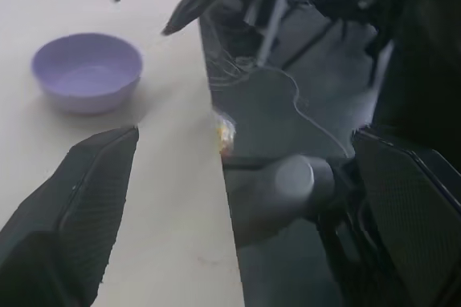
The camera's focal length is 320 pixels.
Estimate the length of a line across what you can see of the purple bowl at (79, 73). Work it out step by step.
Physical span: about 12.6 cm
Opposite edges: (33, 73), (140, 73)
Span in pixels = 140 - 33 = 107 px
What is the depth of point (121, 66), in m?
0.439
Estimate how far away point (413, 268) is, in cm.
7.1
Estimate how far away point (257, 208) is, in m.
0.515
